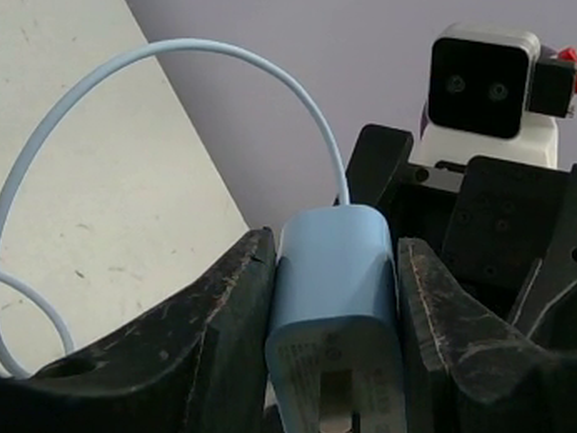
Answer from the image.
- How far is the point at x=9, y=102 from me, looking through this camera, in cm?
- I'd say 55.9 cm.
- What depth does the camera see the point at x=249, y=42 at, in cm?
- About 78.2 cm from the camera.
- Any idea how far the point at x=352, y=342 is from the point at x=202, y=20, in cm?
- 72.4 cm or so.
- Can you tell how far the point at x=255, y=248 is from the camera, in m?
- It's roughly 0.133 m from the lens.
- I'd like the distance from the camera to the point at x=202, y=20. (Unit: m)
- It's 0.794 m away.
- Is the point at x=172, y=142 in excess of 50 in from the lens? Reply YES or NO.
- NO
